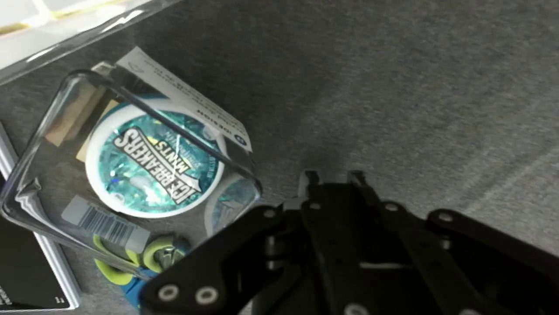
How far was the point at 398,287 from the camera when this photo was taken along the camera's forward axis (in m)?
0.088

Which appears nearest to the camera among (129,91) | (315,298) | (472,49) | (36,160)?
(315,298)

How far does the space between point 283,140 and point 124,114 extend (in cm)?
11.1

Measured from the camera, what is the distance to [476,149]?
0.838ft

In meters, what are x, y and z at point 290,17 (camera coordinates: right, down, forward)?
(0.006, -0.086, 0.193)

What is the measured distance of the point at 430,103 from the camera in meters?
0.231

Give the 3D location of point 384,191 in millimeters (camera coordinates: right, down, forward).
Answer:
(89, 27, 272)

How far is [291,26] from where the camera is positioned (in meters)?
0.195

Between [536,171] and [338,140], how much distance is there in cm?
17.9

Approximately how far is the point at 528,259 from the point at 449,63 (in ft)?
0.514

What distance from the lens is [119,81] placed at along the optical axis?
142mm

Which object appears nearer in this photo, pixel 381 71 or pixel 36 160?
pixel 36 160

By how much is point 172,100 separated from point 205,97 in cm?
4.2

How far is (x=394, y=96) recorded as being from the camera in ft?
0.739

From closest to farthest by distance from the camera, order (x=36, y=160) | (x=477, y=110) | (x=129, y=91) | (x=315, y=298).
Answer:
(x=315, y=298) → (x=129, y=91) → (x=36, y=160) → (x=477, y=110)

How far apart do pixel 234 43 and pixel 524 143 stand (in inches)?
9.39

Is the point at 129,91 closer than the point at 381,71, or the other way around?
the point at 129,91

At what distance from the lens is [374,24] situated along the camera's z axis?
199 millimetres

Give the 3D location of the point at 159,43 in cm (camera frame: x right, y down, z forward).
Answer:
(-7.4, -7.0, 19.5)

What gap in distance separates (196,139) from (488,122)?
216 mm

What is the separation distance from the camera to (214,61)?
20.3cm

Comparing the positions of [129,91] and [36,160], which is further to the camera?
[36,160]

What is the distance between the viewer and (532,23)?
20.7 cm
